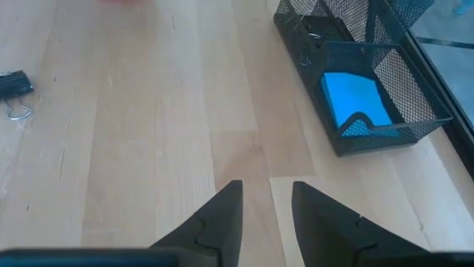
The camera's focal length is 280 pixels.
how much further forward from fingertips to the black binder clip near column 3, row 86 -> 0.119 meters.
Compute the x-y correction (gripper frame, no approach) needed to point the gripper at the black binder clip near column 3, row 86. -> Left 0.195 meters / up 0.029 meters.
